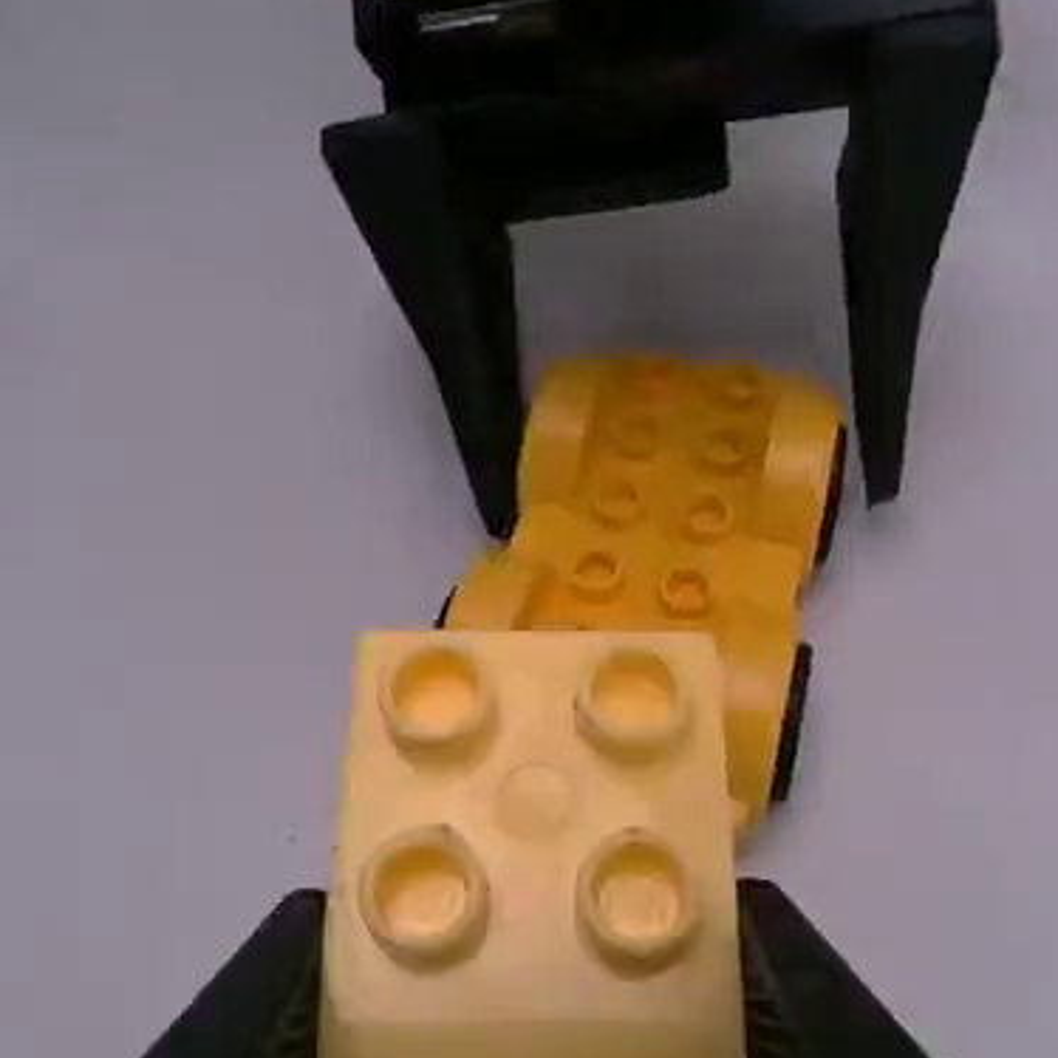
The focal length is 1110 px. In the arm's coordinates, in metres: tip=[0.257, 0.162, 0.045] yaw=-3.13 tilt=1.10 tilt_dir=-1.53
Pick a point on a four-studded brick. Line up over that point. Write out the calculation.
Four-studded brick: pixel (538, 816)
Where the gripper would land: (543, 948)
Error right in the image ~ 0.000 m
Error up in the image ~ 0.009 m
Image right, in the arm's axes = (cos(yaw), sin(yaw)) = (cos(-3.13), sin(-3.13)) = (-1.000, -0.012)
Image up, in the arm's axes = (-sin(yaw), cos(yaw)) = (0.012, -1.000)
Move = error right * image right + error up * image up = 0.000 * (-1.000, -0.012) + 0.009 * (0.012, -1.000) = (0.000, -0.009) m
New position = tip + move = (0.257, 0.162) + (0.000, -0.009) = (0.257, 0.153) m
Length of the move = sqrt(0.000**2 + (-0.009)**2) = 0.009 m
Lined up before the move (within 0.02 m)? 0.009 < 0.02, so yes
